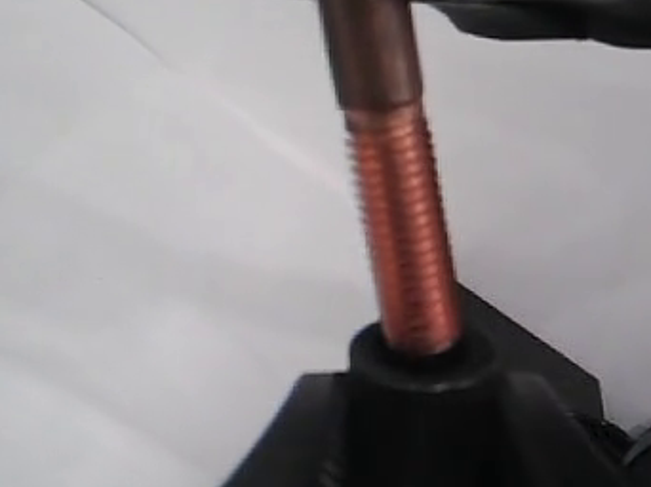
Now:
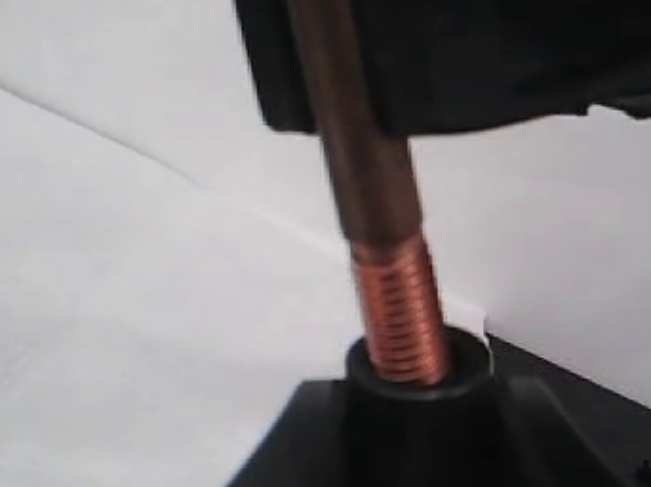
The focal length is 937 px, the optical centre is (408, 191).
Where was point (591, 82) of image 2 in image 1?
moved
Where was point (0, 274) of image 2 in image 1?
out of view
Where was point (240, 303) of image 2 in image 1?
[194, 182]
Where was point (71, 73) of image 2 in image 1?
out of view
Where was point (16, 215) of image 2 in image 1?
out of view
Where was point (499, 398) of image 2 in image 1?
on the gripper
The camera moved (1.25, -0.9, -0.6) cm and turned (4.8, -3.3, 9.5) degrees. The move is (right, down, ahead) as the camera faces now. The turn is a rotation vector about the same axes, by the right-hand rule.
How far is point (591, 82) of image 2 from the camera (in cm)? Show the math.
Match in image 1: it moved, so can't triangulate
Depth ≈ 11.6 cm
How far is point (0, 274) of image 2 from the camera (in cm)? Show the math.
Match in image 1: out of view, so can't triangulate
Depth ≈ 58.3 cm
